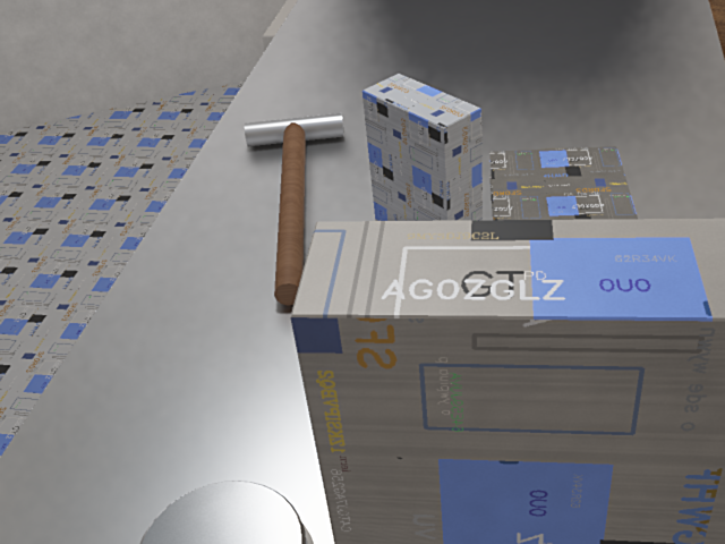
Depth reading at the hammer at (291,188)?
Close to 872mm.
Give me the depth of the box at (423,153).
Estimated at 679mm.
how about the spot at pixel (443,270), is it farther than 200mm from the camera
yes
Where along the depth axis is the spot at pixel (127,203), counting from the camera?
The spot at pixel (127,203) sits about 2605mm away.
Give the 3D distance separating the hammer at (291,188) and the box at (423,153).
It's about 226mm.
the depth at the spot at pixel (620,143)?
Approximately 930mm.
